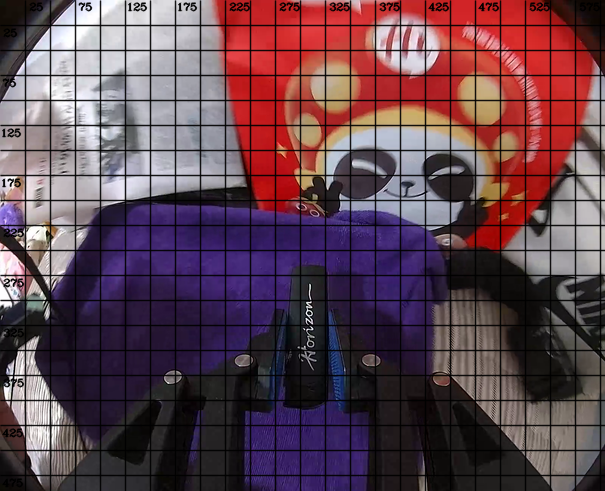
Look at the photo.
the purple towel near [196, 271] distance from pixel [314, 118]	0.143 meters
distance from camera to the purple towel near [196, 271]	0.175 meters
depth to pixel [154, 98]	0.115 meters
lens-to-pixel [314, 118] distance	0.115 meters
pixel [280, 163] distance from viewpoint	0.145 meters
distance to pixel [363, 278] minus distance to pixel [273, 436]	0.051 meters
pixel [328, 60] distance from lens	0.087 meters
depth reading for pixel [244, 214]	0.165 meters
